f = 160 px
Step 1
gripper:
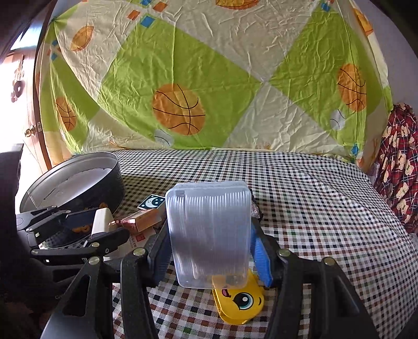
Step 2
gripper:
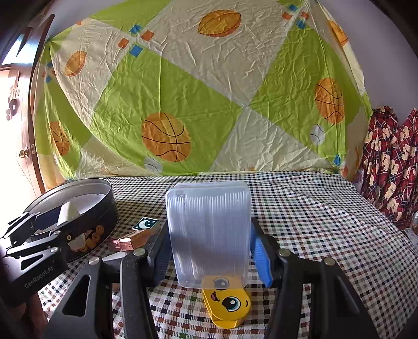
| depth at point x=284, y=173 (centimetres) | 45.9 |
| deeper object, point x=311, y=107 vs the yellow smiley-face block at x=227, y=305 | point x=311, y=107 |
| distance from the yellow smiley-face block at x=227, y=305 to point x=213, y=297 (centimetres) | 1.7 |
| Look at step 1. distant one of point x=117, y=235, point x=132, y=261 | point x=117, y=235 |
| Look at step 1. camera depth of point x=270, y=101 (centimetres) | 37.6 |
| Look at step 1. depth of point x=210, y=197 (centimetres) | 9.4 |
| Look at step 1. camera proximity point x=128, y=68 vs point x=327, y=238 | point x=327, y=238 |
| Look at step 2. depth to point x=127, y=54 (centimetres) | 34.2 |
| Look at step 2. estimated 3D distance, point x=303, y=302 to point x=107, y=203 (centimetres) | 34.0 |
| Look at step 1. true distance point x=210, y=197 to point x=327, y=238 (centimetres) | 20.8 |
